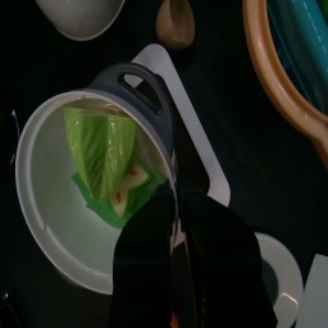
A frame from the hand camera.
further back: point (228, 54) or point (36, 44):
point (36, 44)
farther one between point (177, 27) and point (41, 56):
point (41, 56)
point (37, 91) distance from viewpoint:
31 centimetres
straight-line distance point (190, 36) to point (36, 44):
24 centimetres
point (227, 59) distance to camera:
25 centimetres
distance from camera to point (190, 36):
25 centimetres
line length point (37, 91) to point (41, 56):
4 centimetres
